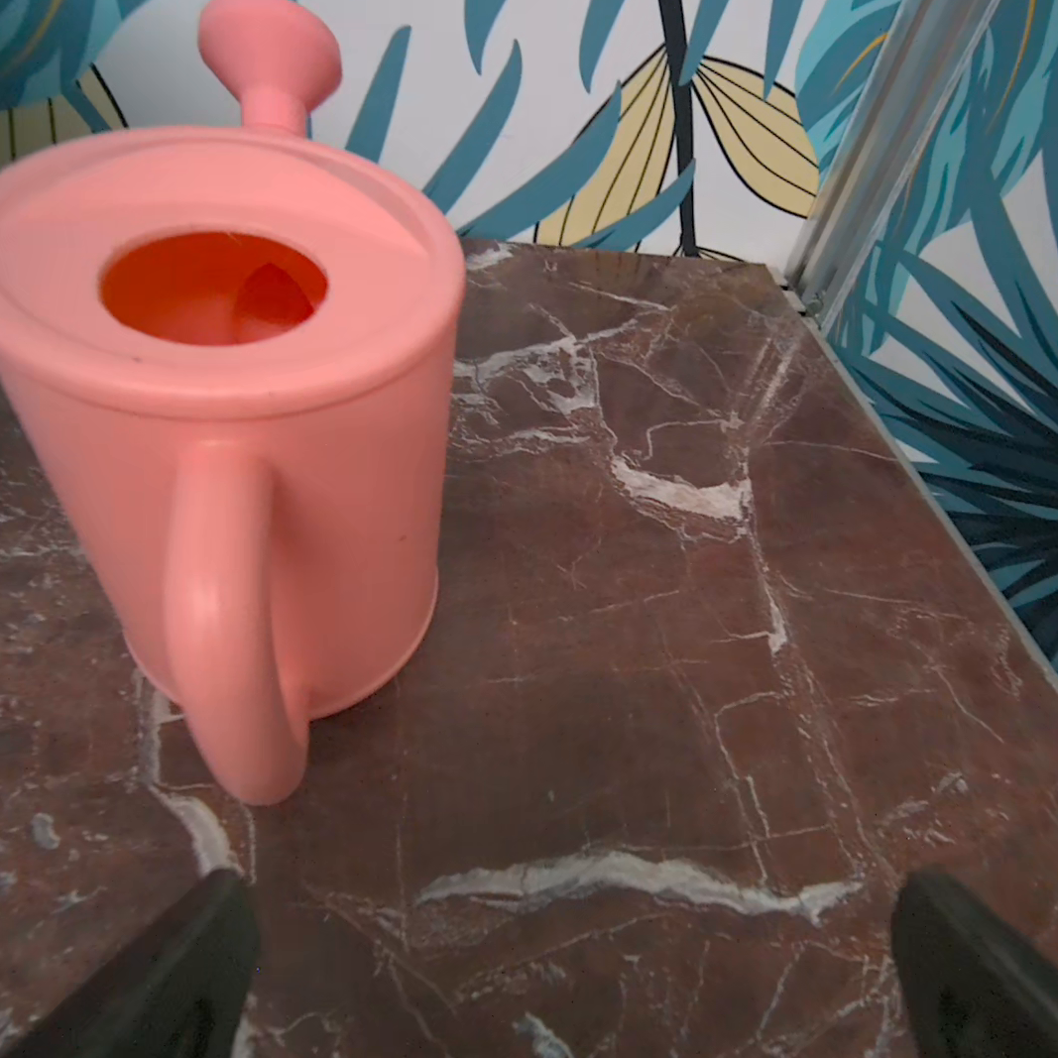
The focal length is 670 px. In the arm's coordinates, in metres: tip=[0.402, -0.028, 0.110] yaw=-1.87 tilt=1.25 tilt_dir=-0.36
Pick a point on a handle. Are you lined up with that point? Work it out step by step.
Handle: at (229, 637)
Spot straight below the gripper: (499, 1037)
Gap right in the picture ≈ -0.058 m
Gap up in the picture ≈ 0.033 m
Picture right, in the arm's axes = (cos(yaw), sin(yaw)) = (cos(-1.87), sin(-1.87)) = (-0.295, -0.956)
Picture up, in the arm's axes = (-sin(yaw), cos(yaw)) = (0.956, -0.295)
Move = gap right × picture right + gap up × picture up = -0.058 × (-0.295, -0.956) + 0.033 × (0.956, -0.295) = (0.049, 0.046) m
New position = tip + move = (0.402, -0.028) + (0.049, 0.046) = (0.451, 0.018) m
Length of the move = √(0.049² + 0.046²) = 0.067 m
Lined up (within 0.02 m)? 0.067 ≥ 0.02, so no
